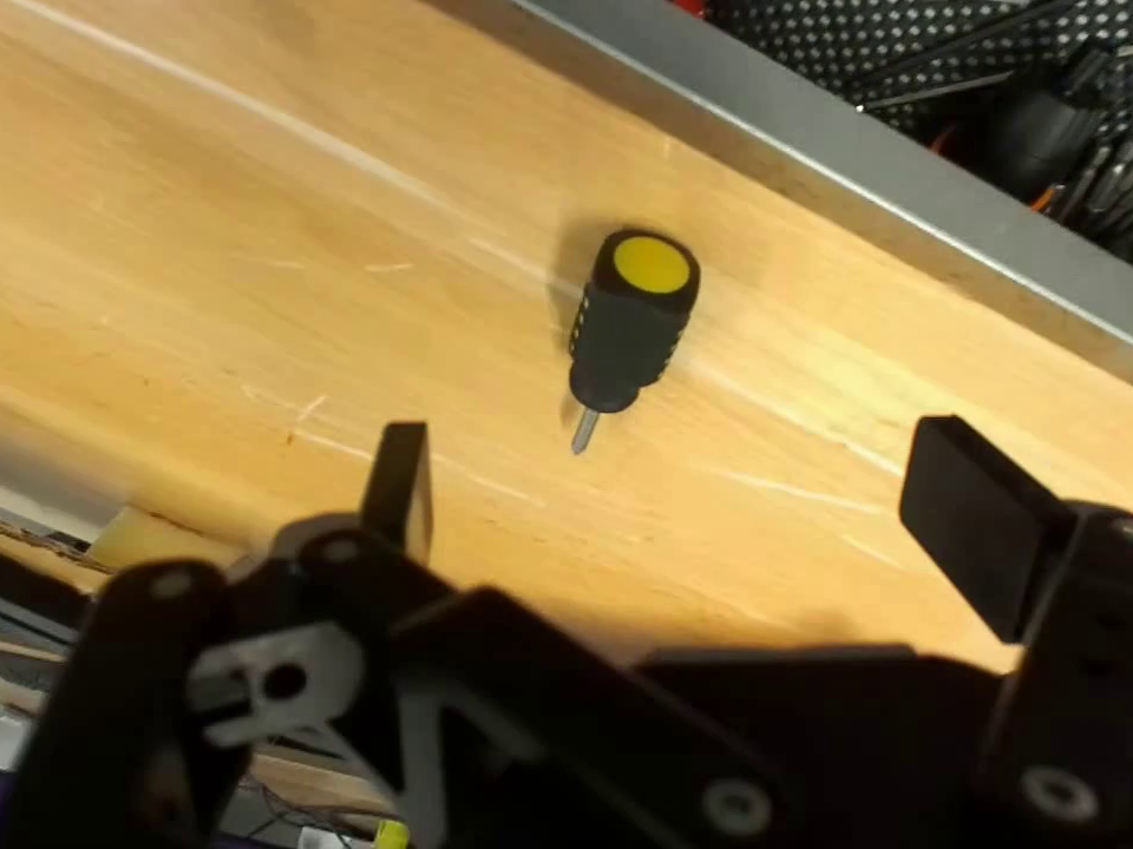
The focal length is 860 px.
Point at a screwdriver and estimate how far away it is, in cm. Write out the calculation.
Location: (628, 330)
Opposite edges: (572, 325), (668, 361)
Span in pixels = sqrt((668 - 572)^2 + (361 - 325)^2) = 103 px
Real span: about 2.9 cm
Depth = focal length * real span / span in pixels = 860 * 2.9 / 103 = 24.2 cm
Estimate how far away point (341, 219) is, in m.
0.275
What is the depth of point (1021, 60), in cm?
30.6
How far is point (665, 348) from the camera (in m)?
0.245
